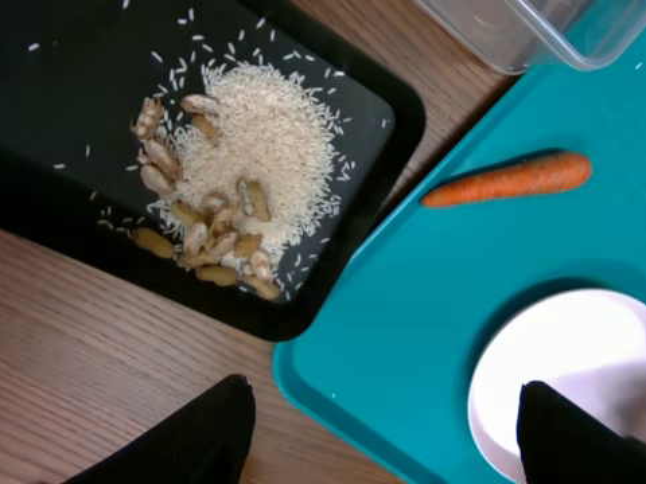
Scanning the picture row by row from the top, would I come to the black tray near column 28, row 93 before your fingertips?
yes
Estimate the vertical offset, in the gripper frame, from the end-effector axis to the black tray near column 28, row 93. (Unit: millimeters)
up: 40 mm
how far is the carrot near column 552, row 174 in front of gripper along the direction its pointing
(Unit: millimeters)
229 mm
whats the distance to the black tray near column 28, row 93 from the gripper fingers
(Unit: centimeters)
29.0 cm
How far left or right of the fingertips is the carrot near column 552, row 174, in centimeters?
right: 11.7 cm
